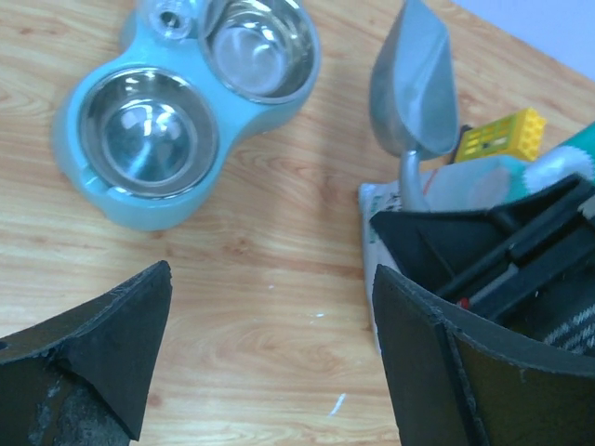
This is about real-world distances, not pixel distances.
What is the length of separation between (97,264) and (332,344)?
10.71 inches

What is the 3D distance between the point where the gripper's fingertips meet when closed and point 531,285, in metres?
0.123

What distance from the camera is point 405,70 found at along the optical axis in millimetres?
321

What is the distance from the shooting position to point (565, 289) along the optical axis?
7.43 inches

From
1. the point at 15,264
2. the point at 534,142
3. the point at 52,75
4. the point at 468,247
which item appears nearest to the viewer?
the point at 468,247

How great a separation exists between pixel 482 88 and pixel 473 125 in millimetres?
70

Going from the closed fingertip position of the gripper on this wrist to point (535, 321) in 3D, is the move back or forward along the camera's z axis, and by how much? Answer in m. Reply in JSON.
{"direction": "forward", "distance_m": 0.043}

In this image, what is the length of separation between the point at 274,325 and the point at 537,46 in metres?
0.672

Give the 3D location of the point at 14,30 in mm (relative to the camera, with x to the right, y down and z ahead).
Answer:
(-257, -175, 348)

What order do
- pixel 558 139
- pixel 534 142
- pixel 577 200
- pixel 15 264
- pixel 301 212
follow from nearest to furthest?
1. pixel 577 200
2. pixel 15 264
3. pixel 301 212
4. pixel 534 142
5. pixel 558 139

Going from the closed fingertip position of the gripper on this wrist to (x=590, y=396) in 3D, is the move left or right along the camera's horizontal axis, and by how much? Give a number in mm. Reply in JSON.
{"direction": "right", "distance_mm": 46}

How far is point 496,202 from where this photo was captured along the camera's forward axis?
1.068 feet

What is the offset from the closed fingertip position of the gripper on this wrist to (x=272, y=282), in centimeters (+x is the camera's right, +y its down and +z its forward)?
(-1.8, 4.8, 29.5)

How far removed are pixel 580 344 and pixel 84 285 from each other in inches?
14.28

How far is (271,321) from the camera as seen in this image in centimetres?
43.8

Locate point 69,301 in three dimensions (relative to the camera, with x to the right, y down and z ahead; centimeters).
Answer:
(-20.6, 7.1, 34.7)

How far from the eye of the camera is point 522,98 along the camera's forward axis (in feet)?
2.272

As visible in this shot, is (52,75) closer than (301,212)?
Yes

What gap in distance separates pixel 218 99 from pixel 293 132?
0.121m

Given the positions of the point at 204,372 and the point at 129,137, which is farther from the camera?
the point at 204,372

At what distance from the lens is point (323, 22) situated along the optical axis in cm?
51.3

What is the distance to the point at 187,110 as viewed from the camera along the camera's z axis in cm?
38.0

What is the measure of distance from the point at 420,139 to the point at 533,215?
0.109 meters

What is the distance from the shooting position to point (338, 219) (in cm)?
49.3

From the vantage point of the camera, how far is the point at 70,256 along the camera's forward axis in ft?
1.152

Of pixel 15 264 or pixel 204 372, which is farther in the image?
pixel 204 372

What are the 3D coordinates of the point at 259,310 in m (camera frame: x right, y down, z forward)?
(-0.042, 0.095, 0.433)
